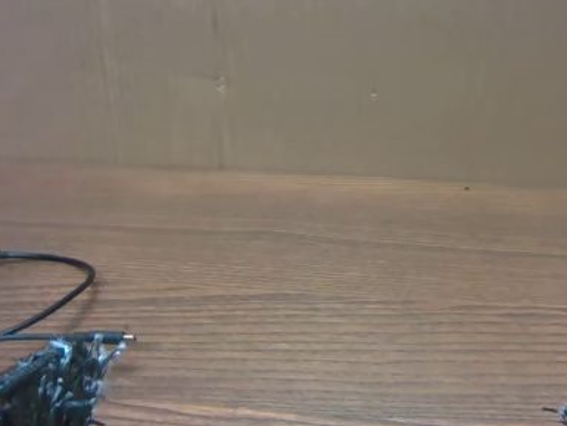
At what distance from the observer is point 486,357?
1.109ft

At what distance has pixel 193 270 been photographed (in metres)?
0.451

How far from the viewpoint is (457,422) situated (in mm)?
292

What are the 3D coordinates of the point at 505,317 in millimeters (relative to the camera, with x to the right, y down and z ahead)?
(181, 85, 373)

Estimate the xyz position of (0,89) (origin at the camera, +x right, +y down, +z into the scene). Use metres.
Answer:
(-0.364, -0.162, 0.658)

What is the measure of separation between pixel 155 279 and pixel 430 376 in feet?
0.817

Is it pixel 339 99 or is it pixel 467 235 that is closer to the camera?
pixel 467 235

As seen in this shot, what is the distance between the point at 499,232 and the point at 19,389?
19.43 inches

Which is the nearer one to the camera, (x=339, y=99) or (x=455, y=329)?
(x=455, y=329)

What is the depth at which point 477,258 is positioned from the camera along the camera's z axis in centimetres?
44.9

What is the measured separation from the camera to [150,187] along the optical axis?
610 millimetres

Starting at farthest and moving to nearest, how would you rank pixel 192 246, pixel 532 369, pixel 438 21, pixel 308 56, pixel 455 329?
pixel 308 56
pixel 438 21
pixel 192 246
pixel 455 329
pixel 532 369

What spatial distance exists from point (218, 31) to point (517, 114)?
38.1 centimetres

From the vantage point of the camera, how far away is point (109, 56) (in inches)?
24.21

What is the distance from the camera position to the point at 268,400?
0.318m

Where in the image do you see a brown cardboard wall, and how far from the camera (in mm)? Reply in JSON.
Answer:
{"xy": [388, 47], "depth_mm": 552}

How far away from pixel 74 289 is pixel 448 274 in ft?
1.069

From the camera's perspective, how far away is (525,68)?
0.534 metres
